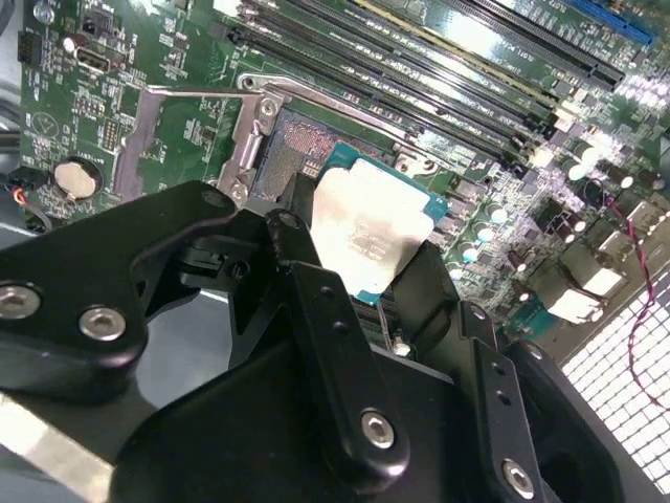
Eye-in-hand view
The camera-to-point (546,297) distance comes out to 22.6 centimeters.
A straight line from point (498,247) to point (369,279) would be 11.3 centimeters long.
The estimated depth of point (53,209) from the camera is 22.5 centimeters.
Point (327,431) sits 6.2 centimeters from the camera.
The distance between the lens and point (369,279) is 15.6 centimeters.
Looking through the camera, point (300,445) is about 6.2 centimeters away.
